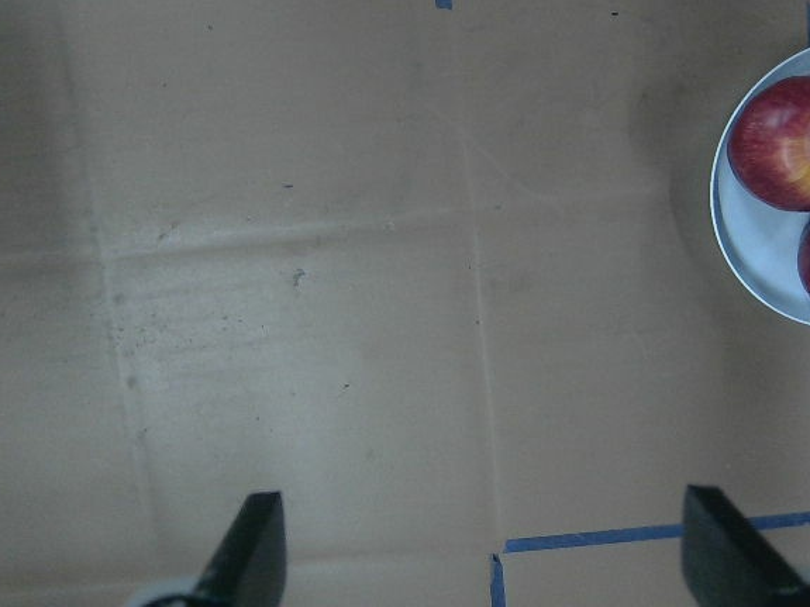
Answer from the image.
Which border of the frame, right or left, lies nearest the plate at (758, 237)?
Right.
From the camera's perspective, if the gripper moves sideways to knock the apple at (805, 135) aside, is the gripper side closest to the apple its right or left?
Right.
If the apple were knocked straight sideways toward the farther of the photo's left and right edges, which edge would it head for, left or right?
Left.
To tow the plate at (758, 237) closer to the centre of the photo, which side of it should the rope be tied to, right or left?
Left.
